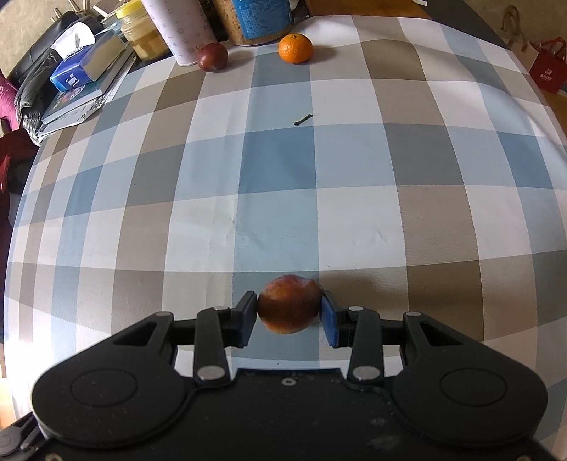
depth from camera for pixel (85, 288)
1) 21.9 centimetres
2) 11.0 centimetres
1) 21.9 centimetres

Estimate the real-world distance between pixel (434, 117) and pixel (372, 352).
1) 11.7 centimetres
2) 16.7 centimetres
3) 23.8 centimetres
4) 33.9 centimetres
3) 23.8 centimetres

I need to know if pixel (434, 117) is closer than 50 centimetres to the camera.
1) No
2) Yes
2) Yes

